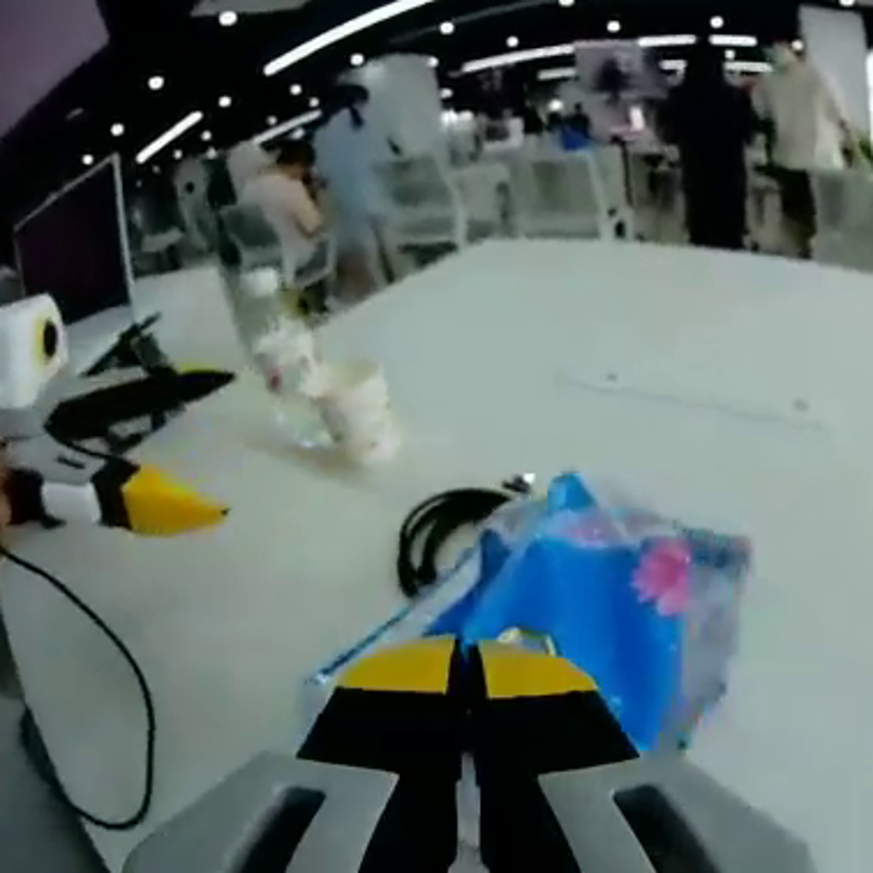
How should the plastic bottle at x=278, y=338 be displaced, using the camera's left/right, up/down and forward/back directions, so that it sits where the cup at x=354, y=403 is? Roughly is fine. 3 inches right; 2 inches down; 1 inch back
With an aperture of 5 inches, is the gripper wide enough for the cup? yes
